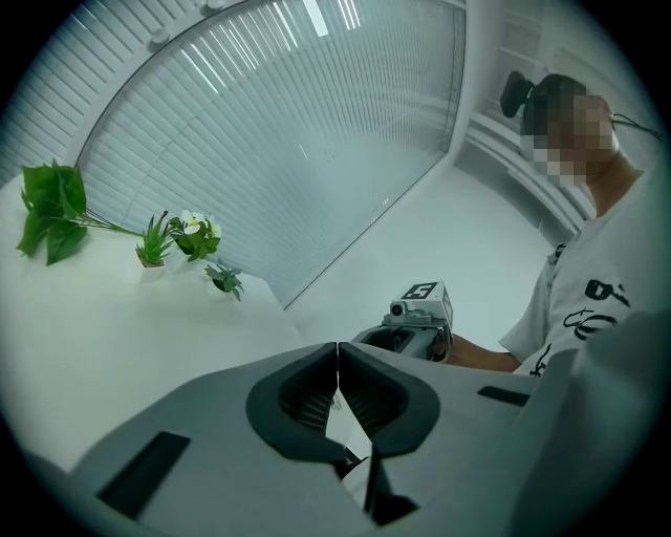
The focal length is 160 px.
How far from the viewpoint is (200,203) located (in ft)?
1.07

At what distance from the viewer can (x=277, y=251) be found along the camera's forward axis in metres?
0.65

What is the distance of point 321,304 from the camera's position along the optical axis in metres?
1.05

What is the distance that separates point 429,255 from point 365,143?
2.771 feet

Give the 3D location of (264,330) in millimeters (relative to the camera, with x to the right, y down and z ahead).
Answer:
(-199, 174, 404)

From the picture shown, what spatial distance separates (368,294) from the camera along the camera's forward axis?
101.4 cm

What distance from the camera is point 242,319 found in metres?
0.37

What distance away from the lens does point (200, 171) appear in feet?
0.90

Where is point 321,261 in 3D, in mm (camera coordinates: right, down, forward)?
(-91, -43, 972)

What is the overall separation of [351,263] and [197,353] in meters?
0.96

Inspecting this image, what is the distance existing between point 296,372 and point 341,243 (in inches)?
37.23

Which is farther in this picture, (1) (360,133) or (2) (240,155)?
(1) (360,133)

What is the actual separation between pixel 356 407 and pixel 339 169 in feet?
2.23

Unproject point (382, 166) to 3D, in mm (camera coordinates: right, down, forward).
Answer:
(233, -521, 705)

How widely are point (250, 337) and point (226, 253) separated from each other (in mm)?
311

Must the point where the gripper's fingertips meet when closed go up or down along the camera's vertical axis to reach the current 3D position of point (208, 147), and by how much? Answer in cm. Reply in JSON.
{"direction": "up", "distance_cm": 33.2}

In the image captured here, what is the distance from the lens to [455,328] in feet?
2.97

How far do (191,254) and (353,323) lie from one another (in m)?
0.92

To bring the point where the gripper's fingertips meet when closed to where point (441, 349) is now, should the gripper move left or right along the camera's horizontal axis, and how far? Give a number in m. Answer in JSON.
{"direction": "right", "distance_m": 0.151}

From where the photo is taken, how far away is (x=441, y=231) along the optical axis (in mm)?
1065

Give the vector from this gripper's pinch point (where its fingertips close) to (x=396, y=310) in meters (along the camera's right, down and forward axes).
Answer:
(0.094, 0.018, 0.141)

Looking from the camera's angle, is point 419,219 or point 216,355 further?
point 419,219

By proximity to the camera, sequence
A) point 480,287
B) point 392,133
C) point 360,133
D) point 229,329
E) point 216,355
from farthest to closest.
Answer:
1. point 480,287
2. point 392,133
3. point 360,133
4. point 229,329
5. point 216,355

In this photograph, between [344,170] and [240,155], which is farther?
[344,170]

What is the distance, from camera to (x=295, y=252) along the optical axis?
2.437 ft

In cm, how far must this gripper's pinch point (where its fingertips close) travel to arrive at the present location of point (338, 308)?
94.0

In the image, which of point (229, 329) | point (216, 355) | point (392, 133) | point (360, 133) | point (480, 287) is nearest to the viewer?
point (216, 355)
